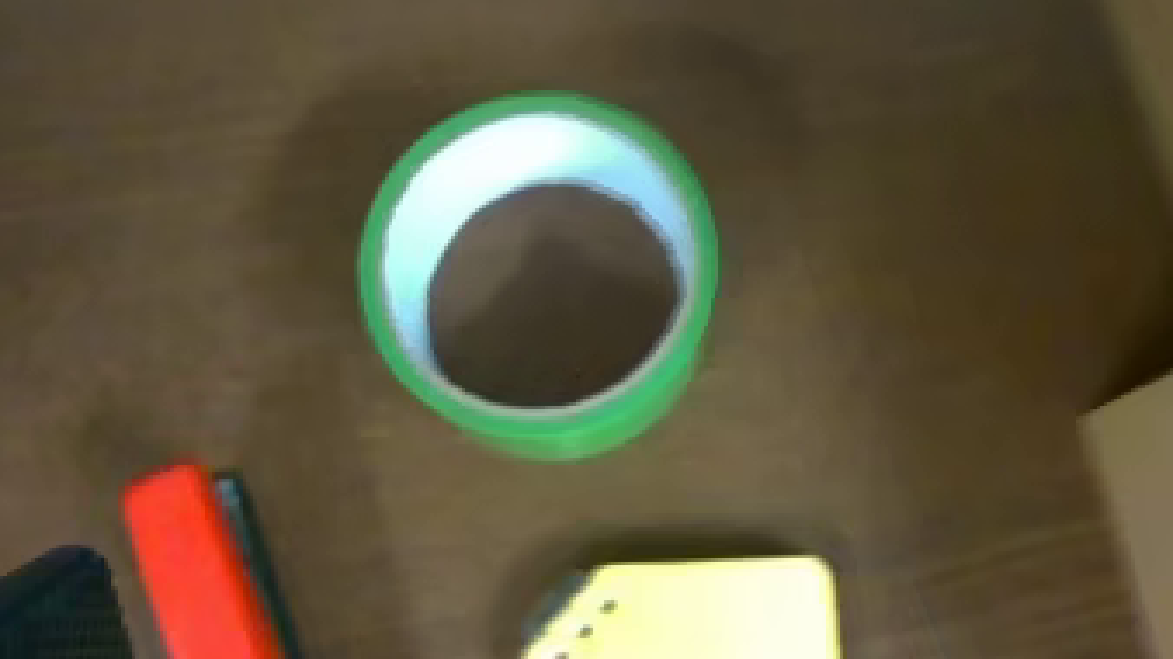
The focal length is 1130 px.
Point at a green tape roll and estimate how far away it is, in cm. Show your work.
Location: (522, 143)
Edges: (461, 429), (620, 112)
Span in pixels = sqrt((620 - 461)^2 + (429 - 112)^2) = 355 px
Real span: about 8.8 cm
Depth = focal length * real span / span in pixels = 1130 * 8.8 / 355 = 28.0 cm
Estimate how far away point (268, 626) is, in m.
0.279
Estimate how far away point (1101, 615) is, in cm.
30.4
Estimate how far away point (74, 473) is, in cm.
31.5
